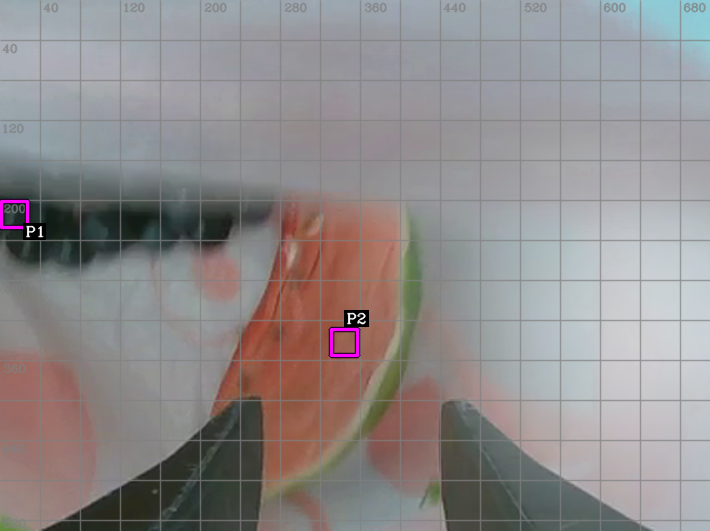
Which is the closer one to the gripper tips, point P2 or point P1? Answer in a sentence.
It's point P2.

